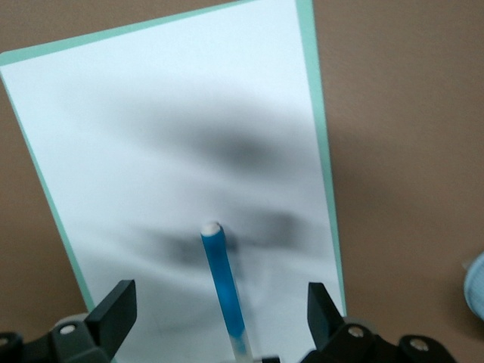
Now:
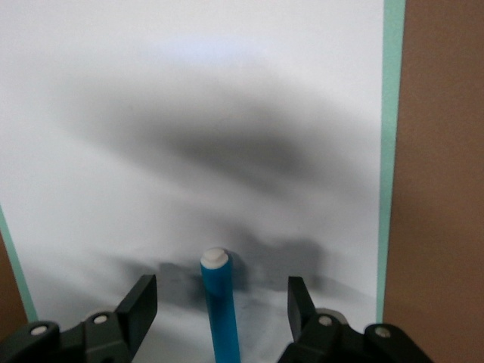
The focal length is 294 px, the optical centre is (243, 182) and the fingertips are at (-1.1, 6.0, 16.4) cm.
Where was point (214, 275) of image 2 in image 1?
[211, 242]
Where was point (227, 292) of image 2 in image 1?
[223, 257]
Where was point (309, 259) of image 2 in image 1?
[282, 225]
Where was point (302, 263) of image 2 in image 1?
[277, 228]
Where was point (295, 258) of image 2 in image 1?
[271, 224]
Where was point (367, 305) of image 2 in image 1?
[328, 257]
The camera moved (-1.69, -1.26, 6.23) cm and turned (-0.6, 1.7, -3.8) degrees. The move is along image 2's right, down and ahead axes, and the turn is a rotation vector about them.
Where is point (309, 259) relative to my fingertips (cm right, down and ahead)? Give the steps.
In image 1: (282, 225)
Lens distortion: small
Corrected for the turn = (282, 225) rotated by (0.6, -1.7, 3.8) degrees = (270, 224)
Disparity in x = 270 − 309 = -39 px
Pixels from centre = 270 − 243 = 27 px
Depth = (focal length × move right − pixels from centre × move ahead) ÷ disparity = (294 × (-1.69) − 27 × 6.23) ÷ (-39) = (-496.86 − 168.21) ÷ (-39) = -665.07 ÷ (-39) = 17.1 cm
Right of the camera = (x − centre x) × depth ÷ focal length = (309 − 243) × 17.1 ÷ 294 = 3.8 cm
Down from the camera = (y − centre y) × depth ÷ focal length = (259 − 182) × 17.1 ÷ 294 = 4.5 cm
From the fingertips = (right, down, depth) − fingertips = (3.8, 4.5, 17.1) − (-1.1, 6.0, 16.4) = (4.9, -1.5, 0.7) cm
Between the fingers? maybe
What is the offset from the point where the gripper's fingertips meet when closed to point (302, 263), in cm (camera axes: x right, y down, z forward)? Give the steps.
In image 1: (277, 228)
Lens distortion: small
Corrected for the turn = (277, 228) rotated by (0.6, -1.7, 3.8) degrees = (265, 227)
Disparity in x = 265 − 302 = -37 px
Pixels from centre = 265 − 243 = 22 px
Depth = (focal length × move right − pixels from centre × move ahead) ÷ disparity = (294 × (-1.69) − 22 × 6.23) ÷ (-37) = (-496.86 − 137.06) ÷ (-37) = -633.92 ÷ (-37) = 17.1 cm
Right of the camera = (x − centre x) × depth ÷ focal length = (302 − 243) × 17.1 ÷ 294 = 3.4 cm
Down from the camera = (y − centre y) × depth ÷ focal length = (263 − 182) × 17.1 ÷ 294 = 4.7 cm
From the fingertips = (right, down, depth) − fingertips = (3.4, 4.7, 17.1) − (-1.1, 6.0, 16.4) = (4.5, -1.3, 0.7) cm
Between the fingers? maybe
